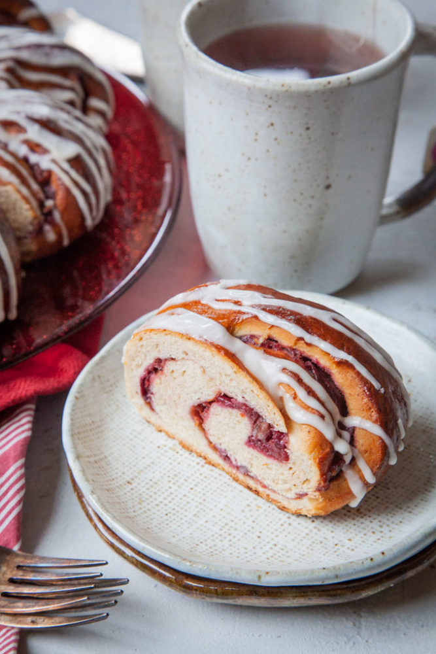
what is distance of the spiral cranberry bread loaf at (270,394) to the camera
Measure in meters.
0.416 meters
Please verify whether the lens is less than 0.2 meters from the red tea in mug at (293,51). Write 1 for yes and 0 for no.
0
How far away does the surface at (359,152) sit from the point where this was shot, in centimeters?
48.5 centimeters
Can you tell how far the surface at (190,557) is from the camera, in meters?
0.403 meters
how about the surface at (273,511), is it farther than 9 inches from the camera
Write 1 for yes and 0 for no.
1
